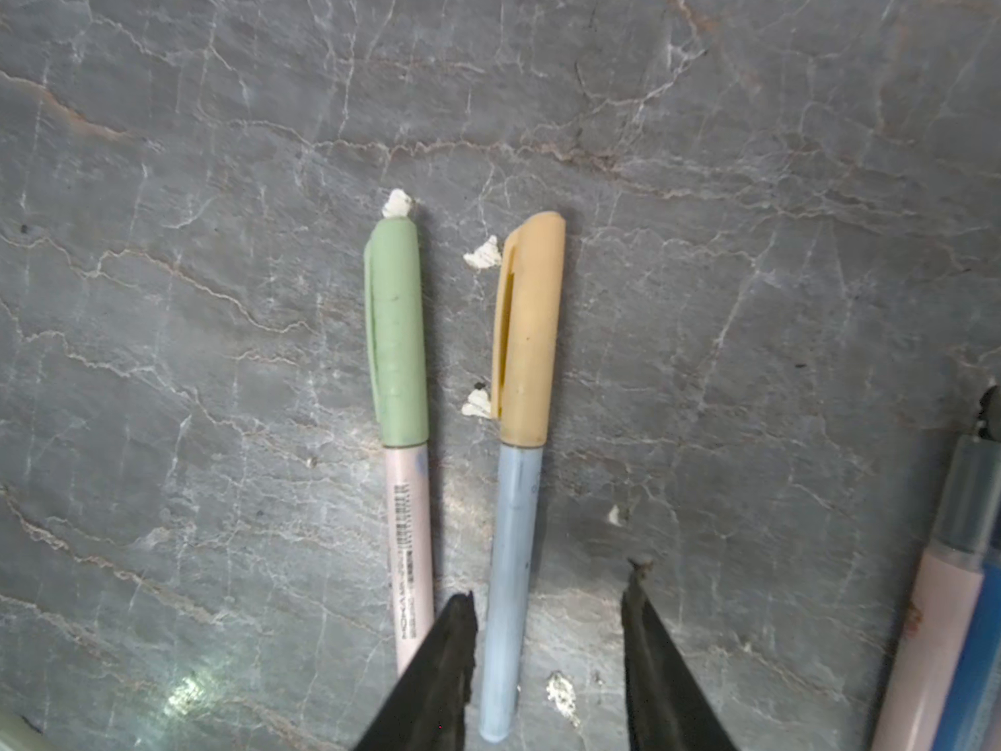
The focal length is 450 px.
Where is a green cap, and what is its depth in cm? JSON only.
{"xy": [392, 260], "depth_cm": 12.1}
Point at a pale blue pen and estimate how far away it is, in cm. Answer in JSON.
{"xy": [529, 293], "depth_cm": 11.8}
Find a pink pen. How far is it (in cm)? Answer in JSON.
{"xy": [947, 580], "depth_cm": 11.3}
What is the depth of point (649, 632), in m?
0.082
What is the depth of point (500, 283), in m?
0.124
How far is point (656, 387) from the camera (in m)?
0.127
